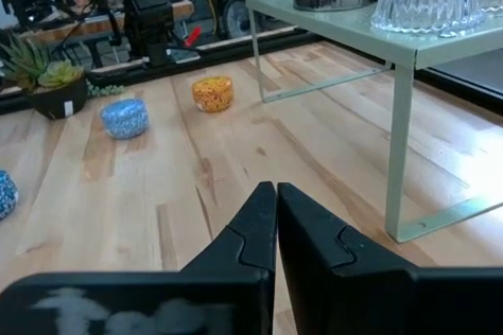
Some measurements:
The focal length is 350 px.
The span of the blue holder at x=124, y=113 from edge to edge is 5.9 centimeters.
